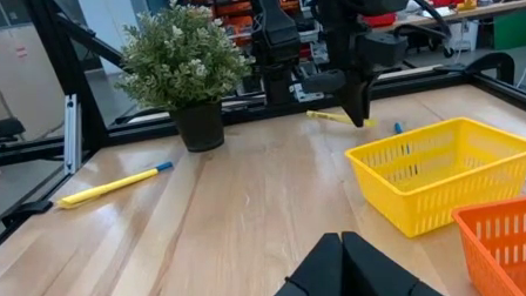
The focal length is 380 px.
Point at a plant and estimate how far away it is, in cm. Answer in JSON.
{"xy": [186, 64], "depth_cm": 52.5}
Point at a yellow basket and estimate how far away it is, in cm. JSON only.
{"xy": [452, 165], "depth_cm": 43.5}
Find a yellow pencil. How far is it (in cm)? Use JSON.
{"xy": [73, 200], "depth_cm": 50.6}
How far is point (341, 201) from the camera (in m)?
0.420
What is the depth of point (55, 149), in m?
0.724
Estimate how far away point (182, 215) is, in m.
0.448
